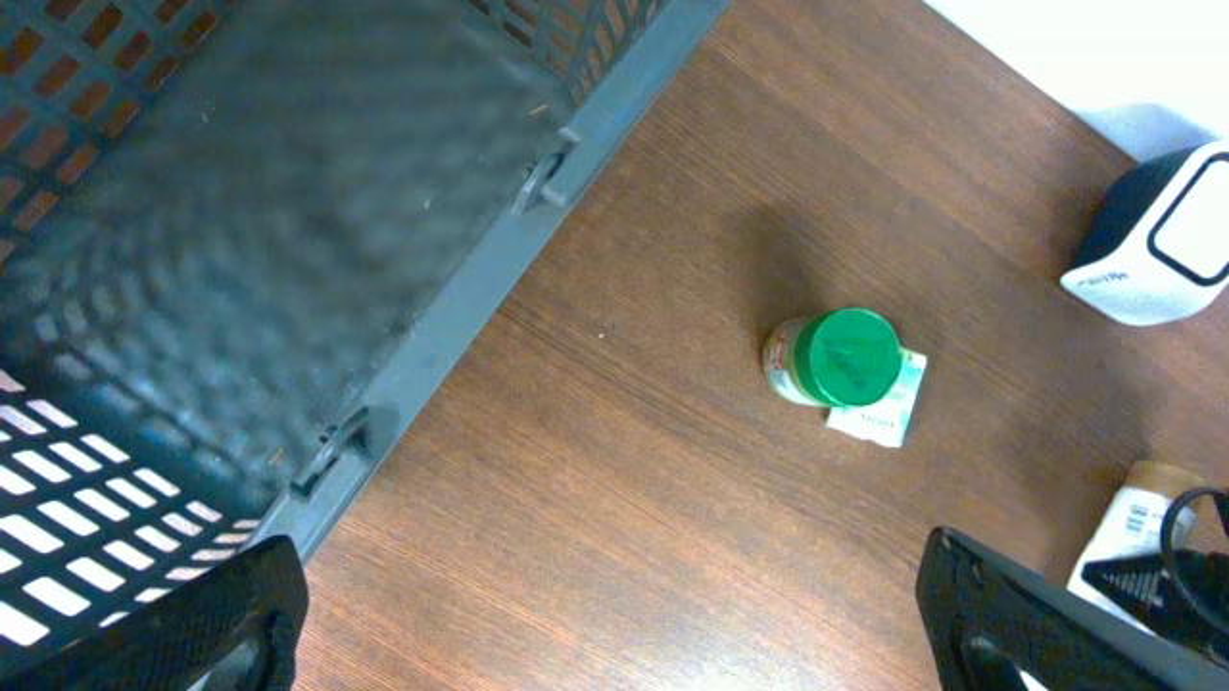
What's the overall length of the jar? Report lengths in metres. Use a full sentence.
The longest measurement of the jar is around 0.09 m.
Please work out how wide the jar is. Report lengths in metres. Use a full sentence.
The jar measures 0.06 m across.
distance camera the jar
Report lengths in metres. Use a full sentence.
The jar is at a depth of 0.41 m.
